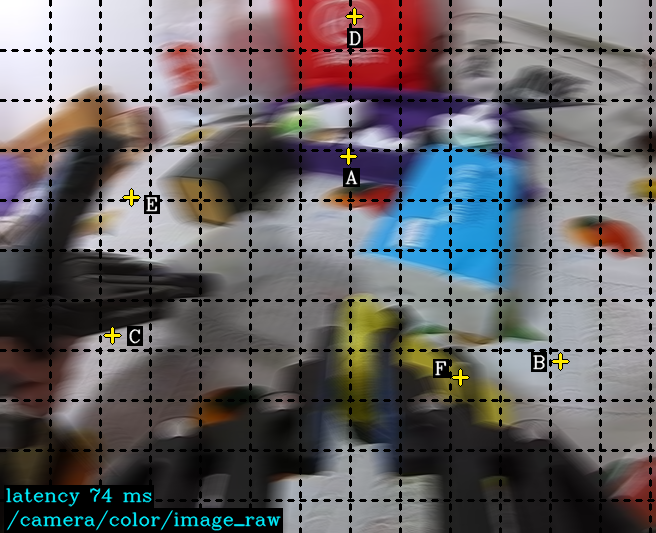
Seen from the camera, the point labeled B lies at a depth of 177 millimetres.
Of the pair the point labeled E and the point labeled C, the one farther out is the point labeled E.
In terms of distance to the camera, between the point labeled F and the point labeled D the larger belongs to the point labeled D.
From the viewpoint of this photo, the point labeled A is 345 millimetres away.
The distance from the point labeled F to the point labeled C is 289 millimetres.
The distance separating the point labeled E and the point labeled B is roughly 551 millimetres.
